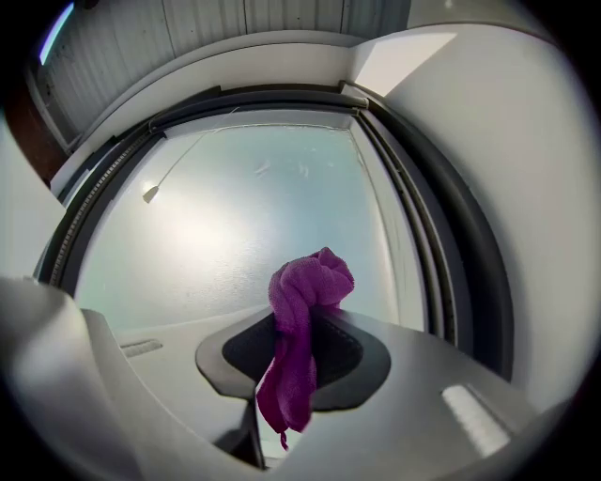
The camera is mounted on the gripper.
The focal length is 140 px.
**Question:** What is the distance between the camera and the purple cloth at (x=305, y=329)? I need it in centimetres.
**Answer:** around 8.8 centimetres

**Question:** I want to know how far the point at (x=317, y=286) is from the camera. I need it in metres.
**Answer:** around 0.097 metres

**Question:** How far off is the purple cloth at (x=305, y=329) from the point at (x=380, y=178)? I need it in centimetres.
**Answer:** around 27.0 centimetres

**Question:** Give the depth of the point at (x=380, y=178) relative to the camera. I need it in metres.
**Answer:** around 0.237 metres

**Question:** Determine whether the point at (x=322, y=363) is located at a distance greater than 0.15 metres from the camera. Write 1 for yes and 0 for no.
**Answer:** 0

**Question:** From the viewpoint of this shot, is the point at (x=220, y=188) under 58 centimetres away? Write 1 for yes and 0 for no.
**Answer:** 1

